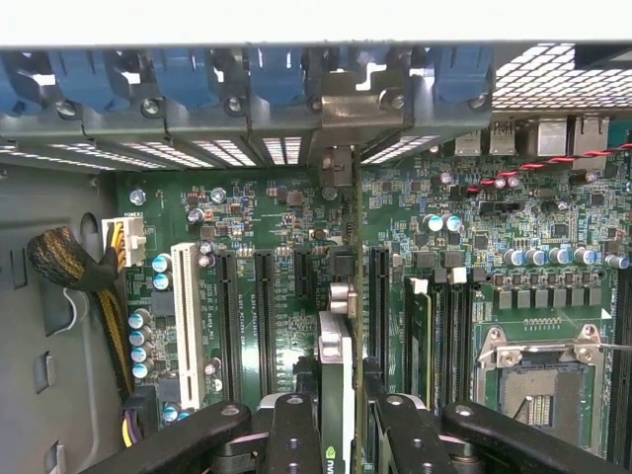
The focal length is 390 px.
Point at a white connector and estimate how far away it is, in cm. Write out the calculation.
Location: (185, 272)
Edges: (175, 327), (200, 325)
Span in the image = √((200 - 175)² + (327 - 325)²) = 25 px
Actual span ≈ 1.3 cm
Depth = focal length × actual span / span in the image = 390 × 1.3 / 25 = 20.3 cm
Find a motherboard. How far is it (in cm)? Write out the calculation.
Location: (492, 257)
Edges: (126, 296), (616, 304)
Span in the image = √((616 - 126)² + (304 - 296)²) = 490 px
Actual span ≈ 27.8 cm
Depth = focal length × actual span / span in the image = 390 × 27.8 / 490 = 22.1 cm
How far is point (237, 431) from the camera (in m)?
0.094
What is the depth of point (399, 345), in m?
0.219
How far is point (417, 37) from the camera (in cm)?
5.7
